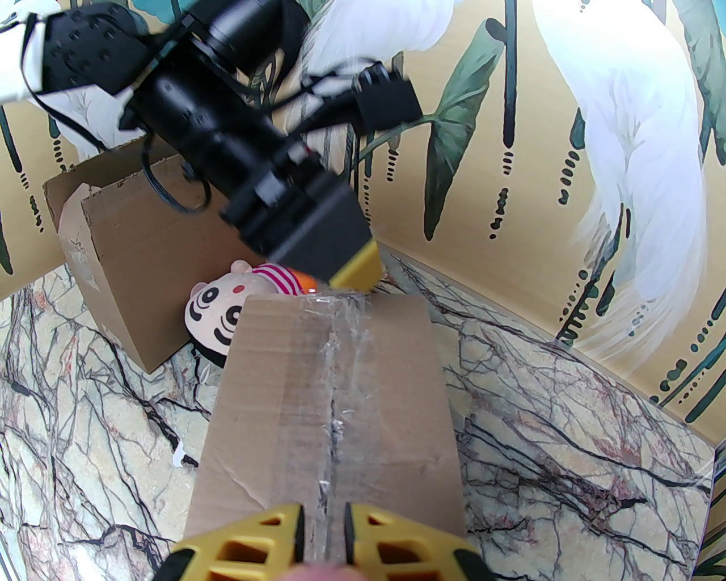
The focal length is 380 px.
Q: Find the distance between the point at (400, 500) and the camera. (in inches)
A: 6.2 inches
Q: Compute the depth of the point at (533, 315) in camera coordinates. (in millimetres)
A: 506 millimetres
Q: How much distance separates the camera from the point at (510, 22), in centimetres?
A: 32.7 centimetres
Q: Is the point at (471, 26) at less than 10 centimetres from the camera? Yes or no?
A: no
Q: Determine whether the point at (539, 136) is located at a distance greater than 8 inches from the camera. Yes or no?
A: yes
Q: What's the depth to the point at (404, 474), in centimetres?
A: 16.9 centimetres
